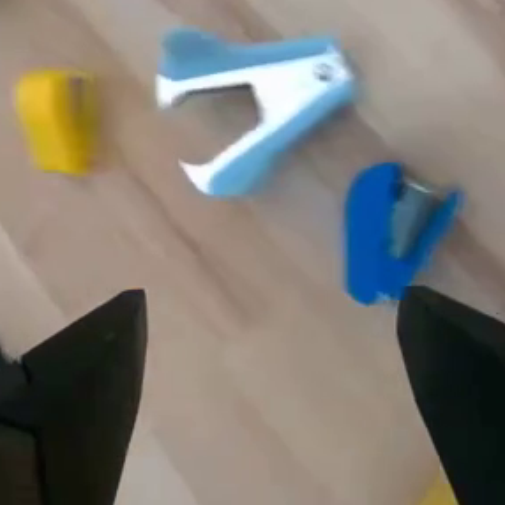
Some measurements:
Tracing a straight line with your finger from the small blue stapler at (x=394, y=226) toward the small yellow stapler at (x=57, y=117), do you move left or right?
left

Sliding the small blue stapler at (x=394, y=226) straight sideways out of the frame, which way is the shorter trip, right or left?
right

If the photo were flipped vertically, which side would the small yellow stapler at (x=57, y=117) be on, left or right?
left

